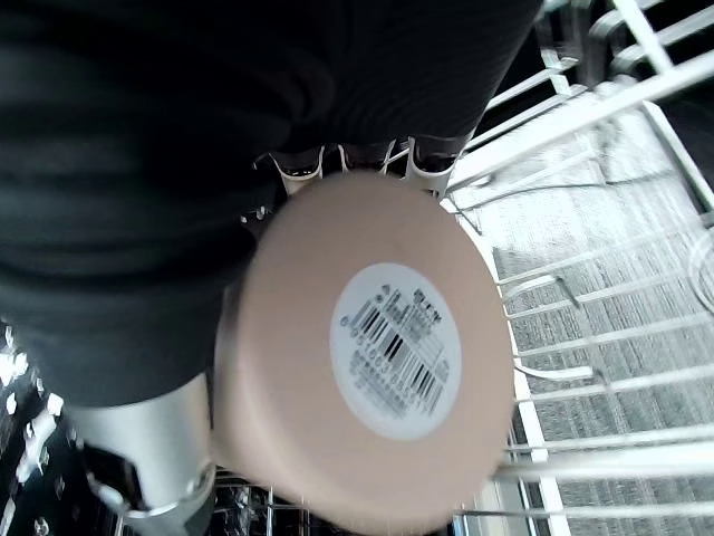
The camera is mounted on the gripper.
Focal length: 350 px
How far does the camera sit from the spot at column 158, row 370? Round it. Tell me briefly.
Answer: The depth is 6 cm.
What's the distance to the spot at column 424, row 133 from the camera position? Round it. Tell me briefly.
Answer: About 9 cm from the camera.
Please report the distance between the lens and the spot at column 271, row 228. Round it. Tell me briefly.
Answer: 9 cm or so.
